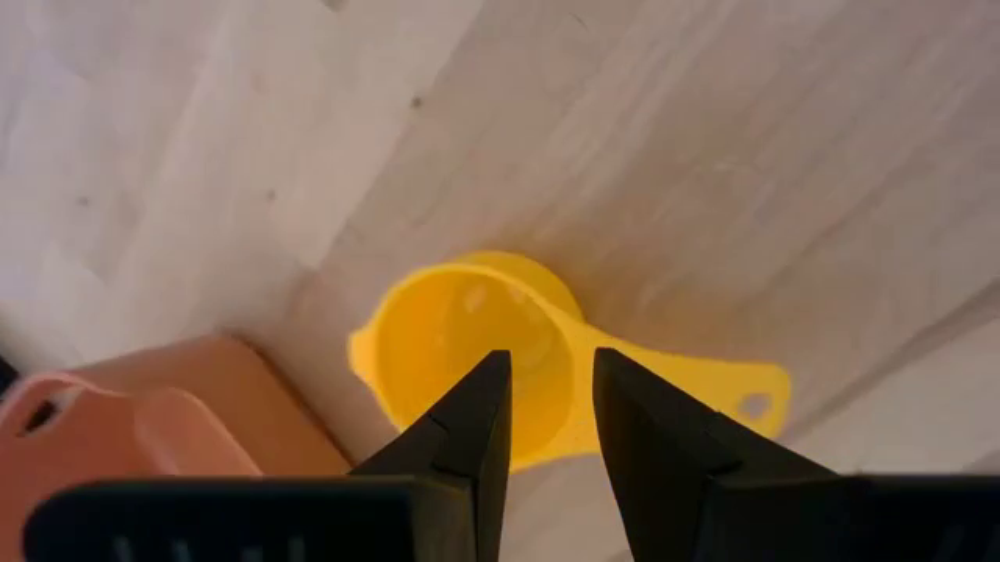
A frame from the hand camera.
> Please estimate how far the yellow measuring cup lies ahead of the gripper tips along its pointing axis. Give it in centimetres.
~8.7 cm
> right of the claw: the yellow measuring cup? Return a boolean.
false
